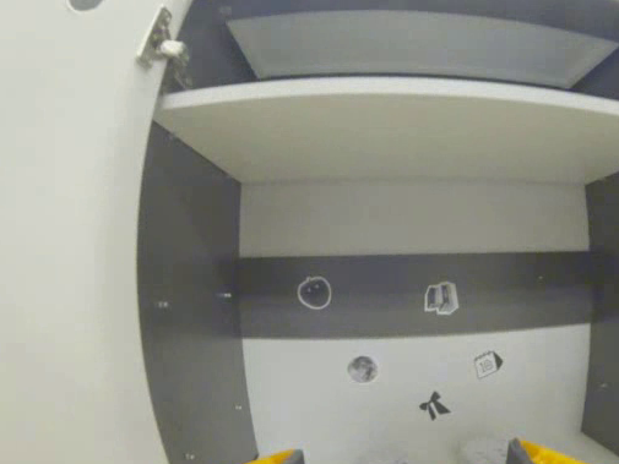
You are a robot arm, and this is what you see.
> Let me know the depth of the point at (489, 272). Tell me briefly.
19.4 inches.
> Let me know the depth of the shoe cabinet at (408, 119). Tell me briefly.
13.2 inches.
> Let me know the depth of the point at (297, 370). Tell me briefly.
20.4 inches.
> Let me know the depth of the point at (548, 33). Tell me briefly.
14.7 inches.
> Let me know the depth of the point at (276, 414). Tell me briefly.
20.2 inches.
